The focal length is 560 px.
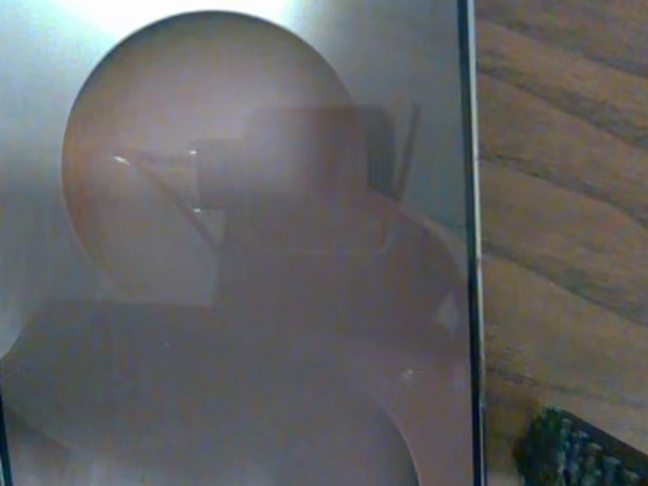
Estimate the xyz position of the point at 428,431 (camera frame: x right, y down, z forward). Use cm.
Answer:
(1.8, 3.3, 9.9)

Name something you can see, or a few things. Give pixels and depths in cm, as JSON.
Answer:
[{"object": "phone", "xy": [255, 454], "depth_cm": 9.6}]

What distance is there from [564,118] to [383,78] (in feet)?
0.098

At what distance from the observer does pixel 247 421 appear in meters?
0.095

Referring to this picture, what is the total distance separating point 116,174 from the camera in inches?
3.47

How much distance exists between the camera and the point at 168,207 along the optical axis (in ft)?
0.293

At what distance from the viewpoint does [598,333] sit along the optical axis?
0.327 feet

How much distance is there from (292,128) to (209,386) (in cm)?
4.6

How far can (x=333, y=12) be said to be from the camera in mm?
89

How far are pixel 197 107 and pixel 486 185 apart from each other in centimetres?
4.9

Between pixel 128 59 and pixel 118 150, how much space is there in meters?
0.015

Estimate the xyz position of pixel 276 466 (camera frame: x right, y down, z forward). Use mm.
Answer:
(-8, 39, 97)

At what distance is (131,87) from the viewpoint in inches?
3.41

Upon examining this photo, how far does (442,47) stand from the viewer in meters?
0.092

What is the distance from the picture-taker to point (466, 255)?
96mm
